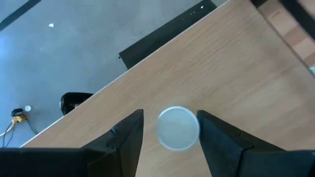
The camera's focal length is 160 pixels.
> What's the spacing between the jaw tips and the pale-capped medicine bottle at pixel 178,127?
approximately 0.7 in
